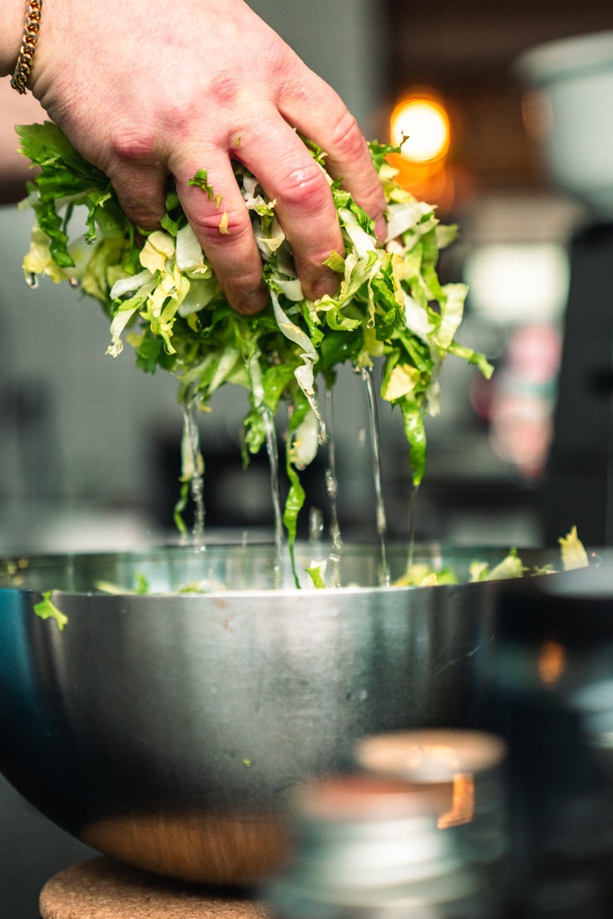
The surface at column 286, row 670 lies at roughly 49 cm from the camera.
The photo places the shredded lettuce located at column 277, row 335 at a depth of 61 cm.
The metal lid located at column 367, row 799 lies at roughly 50 cm from the camera.
The surface at column 362, row 315 lies at roughly 58 cm from the camera.
